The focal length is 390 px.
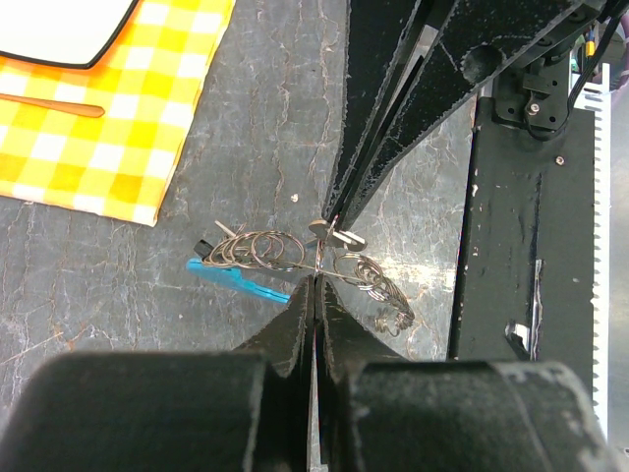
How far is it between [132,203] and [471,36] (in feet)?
0.99

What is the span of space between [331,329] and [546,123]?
1.176ft

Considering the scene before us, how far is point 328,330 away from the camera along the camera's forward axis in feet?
0.31

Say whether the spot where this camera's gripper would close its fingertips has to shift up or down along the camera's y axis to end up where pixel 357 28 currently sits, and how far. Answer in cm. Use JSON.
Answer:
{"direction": "up", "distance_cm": 6.9}

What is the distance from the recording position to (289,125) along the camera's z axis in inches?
13.90

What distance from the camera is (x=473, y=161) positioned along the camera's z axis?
0.35m

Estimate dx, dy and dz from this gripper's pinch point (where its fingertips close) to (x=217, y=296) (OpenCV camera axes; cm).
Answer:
(-8.2, 3.0, 16.4)

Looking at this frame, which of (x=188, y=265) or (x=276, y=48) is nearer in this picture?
(x=188, y=265)

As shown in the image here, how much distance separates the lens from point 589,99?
0.38 m

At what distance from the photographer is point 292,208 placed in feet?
1.10

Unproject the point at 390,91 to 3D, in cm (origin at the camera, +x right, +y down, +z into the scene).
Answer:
(1.9, -3.8, 10.2)

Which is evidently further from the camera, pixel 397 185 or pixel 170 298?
pixel 397 185

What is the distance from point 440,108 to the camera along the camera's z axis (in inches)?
3.87

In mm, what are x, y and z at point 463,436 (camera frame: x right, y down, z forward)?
(11, 16, 30)

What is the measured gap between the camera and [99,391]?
0.03 metres

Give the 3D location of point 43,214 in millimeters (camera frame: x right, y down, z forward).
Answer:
(-233, -19, 322)

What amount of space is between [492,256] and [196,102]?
0.976 feet

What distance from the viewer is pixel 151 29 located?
36.3 centimetres

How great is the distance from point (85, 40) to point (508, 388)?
428 mm

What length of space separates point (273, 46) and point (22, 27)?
0.23m

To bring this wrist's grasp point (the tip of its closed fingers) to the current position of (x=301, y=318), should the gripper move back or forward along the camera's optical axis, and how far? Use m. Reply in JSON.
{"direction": "back", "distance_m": 0.046}

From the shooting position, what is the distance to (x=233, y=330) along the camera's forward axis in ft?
1.01

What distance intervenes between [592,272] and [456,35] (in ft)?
1.09

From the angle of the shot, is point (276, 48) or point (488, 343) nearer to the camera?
point (488, 343)

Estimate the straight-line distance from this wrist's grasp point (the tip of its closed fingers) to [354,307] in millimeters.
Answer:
175
